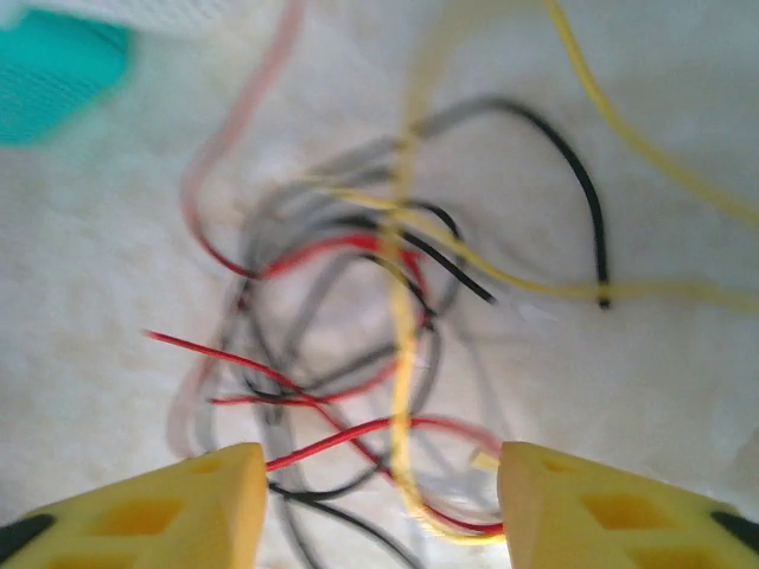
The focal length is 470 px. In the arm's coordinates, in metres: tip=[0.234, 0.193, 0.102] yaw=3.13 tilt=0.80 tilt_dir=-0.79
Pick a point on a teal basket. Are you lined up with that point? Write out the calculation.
Teal basket: at (59, 59)
Where the gripper would land if lowered straight down: (534, 402)
Gap right in the image ≈ -0.281 m
Gap up in the image ≈ 0.202 m
Image right, in the arm's axes = (cos(yaw), sin(yaw)) = (cos(3.13), sin(3.13)) = (-1.000, 0.012)
Image up, in the arm's axes = (-sin(yaw), cos(yaw)) = (-0.012, -1.000)
Move = gap right * image right + gap up * image up = -0.281 * (-1.000, 0.012) + 0.202 * (-0.012, -1.000) = (0.279, -0.205) m
Target = tip + move = (0.234, 0.193) + (0.279, -0.205) = (0.513, -0.012) m
Distance to move = sqrt(0.279^2 + (-0.205)^2) = 0.346 m
Lined up (within 0.02 m)? 0.346 >= 0.02, so no
